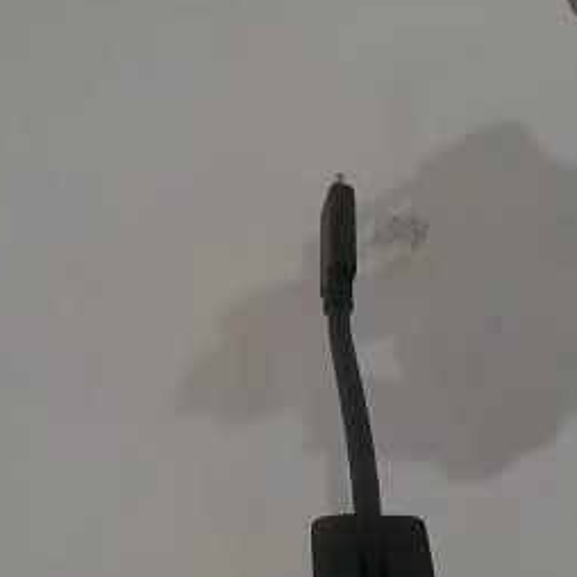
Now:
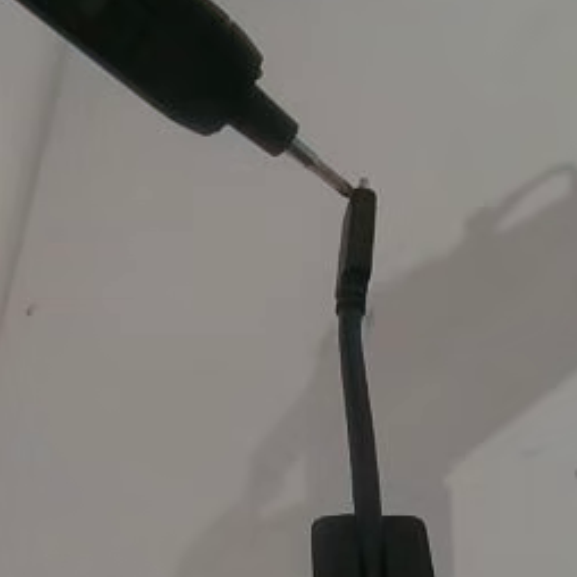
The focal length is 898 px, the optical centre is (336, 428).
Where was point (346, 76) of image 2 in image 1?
out of view
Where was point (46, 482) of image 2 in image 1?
out of view
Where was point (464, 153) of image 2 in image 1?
out of view
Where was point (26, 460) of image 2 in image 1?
out of view
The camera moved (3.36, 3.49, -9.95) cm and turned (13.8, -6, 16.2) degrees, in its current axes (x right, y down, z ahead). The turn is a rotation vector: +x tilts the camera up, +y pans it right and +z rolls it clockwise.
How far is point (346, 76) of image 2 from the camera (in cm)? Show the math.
In image 1: out of view, so can't triangulate
Estimated depth ≈ 50.7 cm
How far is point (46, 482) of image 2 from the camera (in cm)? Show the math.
In image 1: out of view, so can't triangulate
Estimated depth ≈ 53.9 cm
